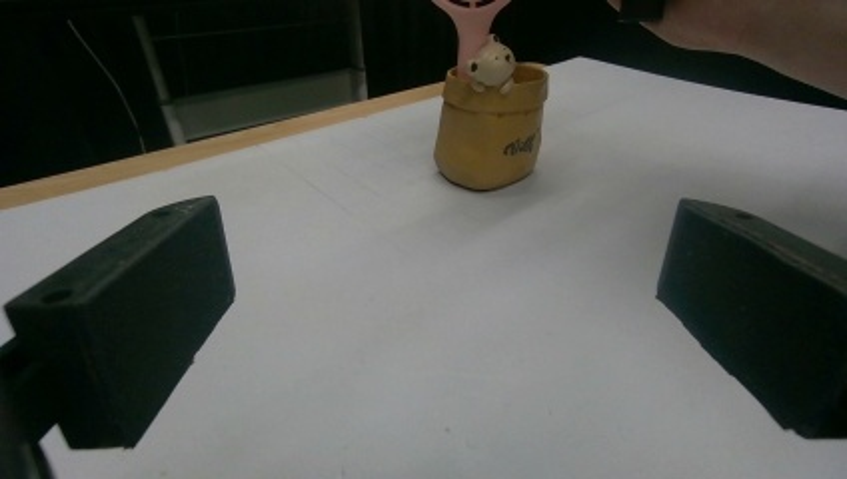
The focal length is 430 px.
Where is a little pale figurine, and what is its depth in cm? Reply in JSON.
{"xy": [492, 64], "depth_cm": 27.1}
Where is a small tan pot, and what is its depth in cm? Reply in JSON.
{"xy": [490, 126], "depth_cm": 29.9}
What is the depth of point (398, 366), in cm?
19.3
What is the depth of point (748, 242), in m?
0.067
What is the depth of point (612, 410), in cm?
17.6
